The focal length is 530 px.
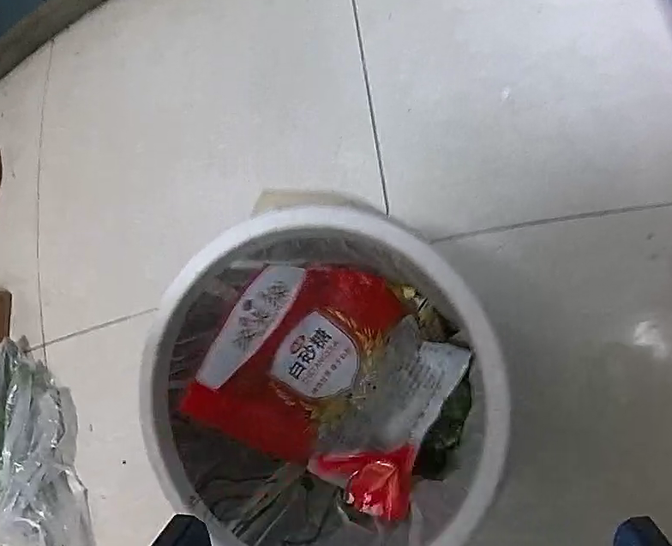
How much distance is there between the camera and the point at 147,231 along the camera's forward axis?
693 millimetres

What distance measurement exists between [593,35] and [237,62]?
44.7 centimetres

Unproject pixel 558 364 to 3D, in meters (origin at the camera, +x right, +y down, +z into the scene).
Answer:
(0.224, 0.088, 0.493)

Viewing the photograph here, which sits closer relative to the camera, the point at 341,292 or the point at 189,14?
the point at 341,292

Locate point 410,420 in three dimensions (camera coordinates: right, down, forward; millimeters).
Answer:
(55, 110, 380)

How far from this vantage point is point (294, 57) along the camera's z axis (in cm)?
64.3

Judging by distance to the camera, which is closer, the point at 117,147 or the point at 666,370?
the point at 666,370

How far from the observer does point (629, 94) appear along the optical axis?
0.493m

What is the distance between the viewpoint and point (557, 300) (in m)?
0.501

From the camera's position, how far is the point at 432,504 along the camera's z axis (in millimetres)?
321

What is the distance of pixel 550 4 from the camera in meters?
0.535

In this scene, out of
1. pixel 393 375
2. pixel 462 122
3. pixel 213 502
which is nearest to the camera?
pixel 213 502

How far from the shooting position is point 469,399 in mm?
382

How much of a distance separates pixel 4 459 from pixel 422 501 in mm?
651

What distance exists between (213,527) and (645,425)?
42.2 cm

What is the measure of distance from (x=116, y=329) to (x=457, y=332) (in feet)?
1.647

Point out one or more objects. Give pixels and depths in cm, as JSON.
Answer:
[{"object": "round white plastic bin", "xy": [492, 394], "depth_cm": 25.4}, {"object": "crumpled red foil wrapper", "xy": [378, 484], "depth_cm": 35.6}]

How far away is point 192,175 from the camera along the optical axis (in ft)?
2.213
